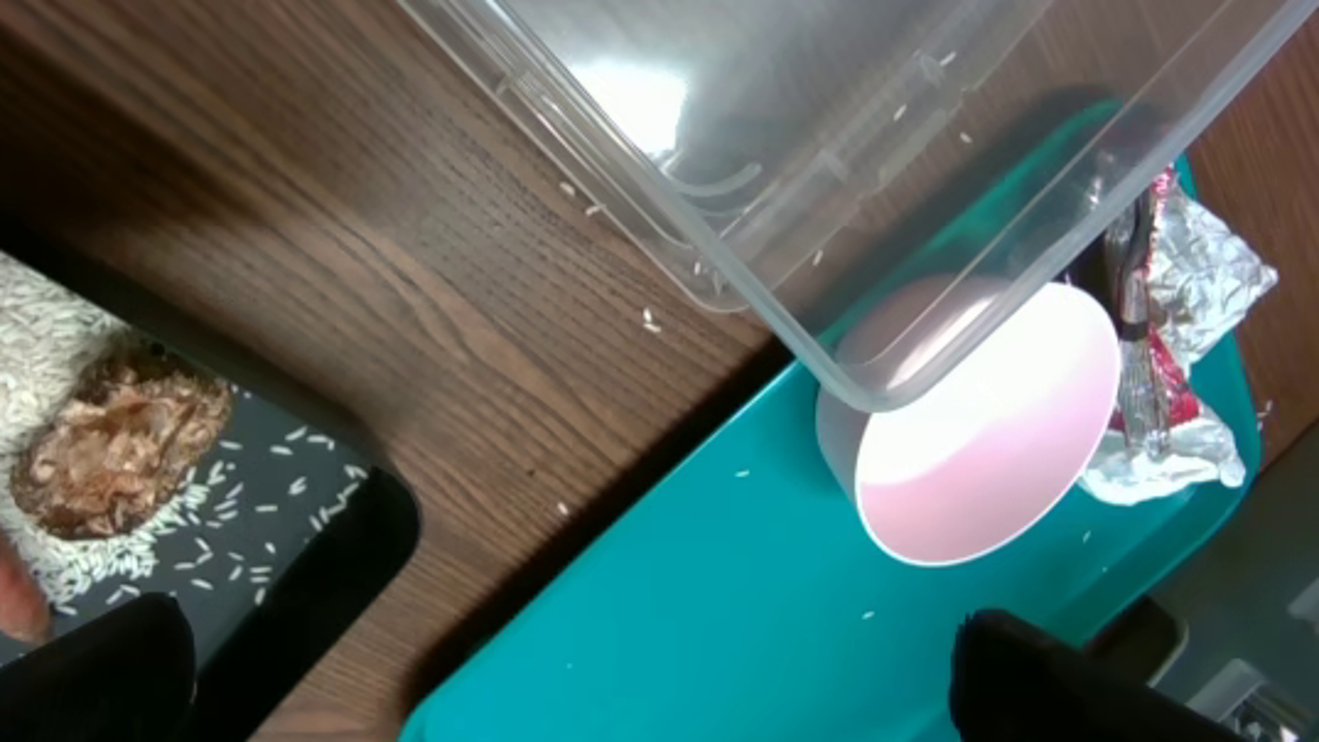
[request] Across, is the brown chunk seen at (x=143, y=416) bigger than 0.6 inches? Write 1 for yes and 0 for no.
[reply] 1
